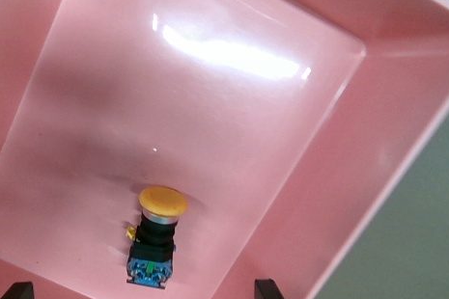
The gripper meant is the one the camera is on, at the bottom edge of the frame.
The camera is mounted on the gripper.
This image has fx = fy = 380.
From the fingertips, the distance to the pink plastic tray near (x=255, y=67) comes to 7.4 inches.
